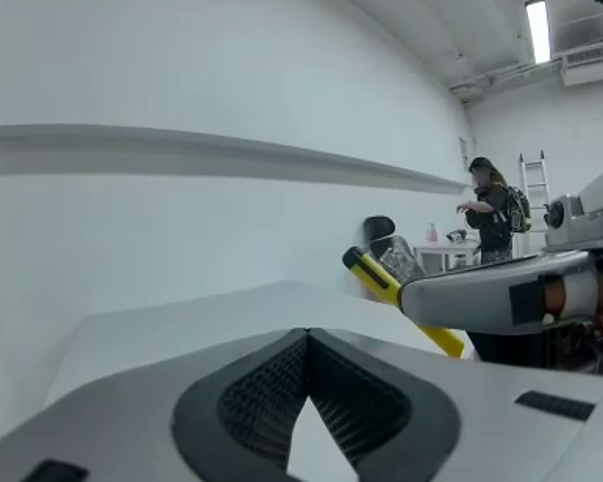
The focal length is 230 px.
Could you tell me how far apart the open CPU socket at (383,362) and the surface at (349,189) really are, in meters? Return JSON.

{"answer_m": null}

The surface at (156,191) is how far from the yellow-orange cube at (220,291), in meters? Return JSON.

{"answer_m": null}

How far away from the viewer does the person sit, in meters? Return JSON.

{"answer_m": 1.53}

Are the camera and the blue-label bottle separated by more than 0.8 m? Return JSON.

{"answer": null}

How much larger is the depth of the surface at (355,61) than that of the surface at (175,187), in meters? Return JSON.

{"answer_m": 0.48}

